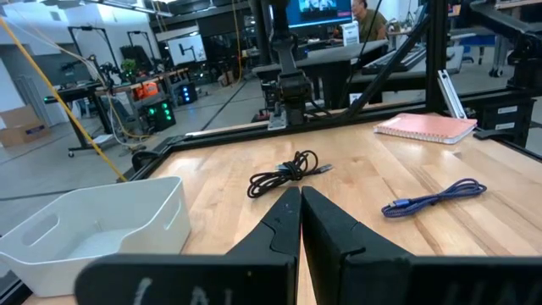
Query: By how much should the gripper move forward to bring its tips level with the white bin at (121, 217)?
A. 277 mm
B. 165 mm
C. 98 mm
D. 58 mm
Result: A
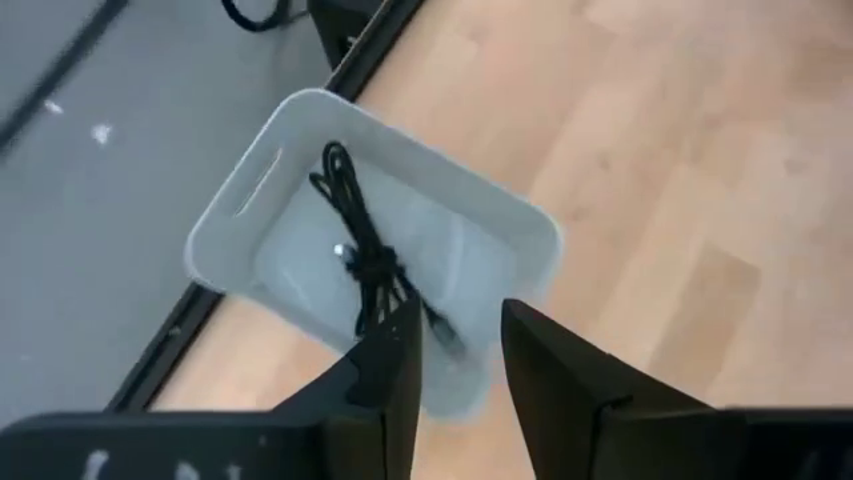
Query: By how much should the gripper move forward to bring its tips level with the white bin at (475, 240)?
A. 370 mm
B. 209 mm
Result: B
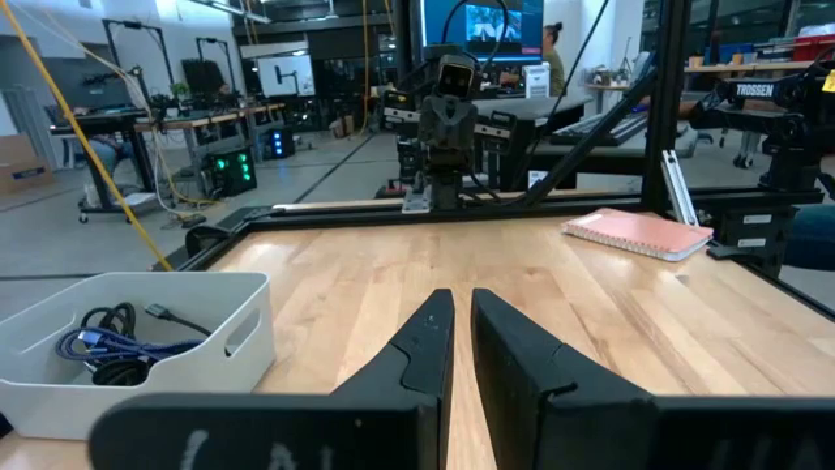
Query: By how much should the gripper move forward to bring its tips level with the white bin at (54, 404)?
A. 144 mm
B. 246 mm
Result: A
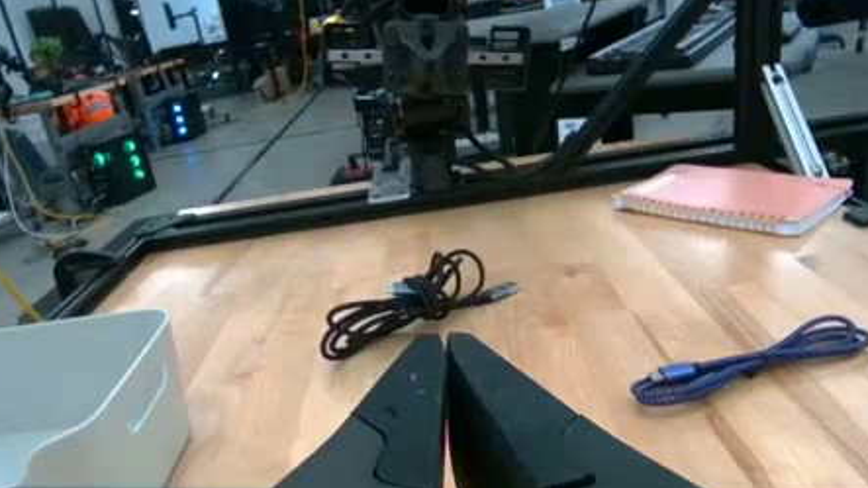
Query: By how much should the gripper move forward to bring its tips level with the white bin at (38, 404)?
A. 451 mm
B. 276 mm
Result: B
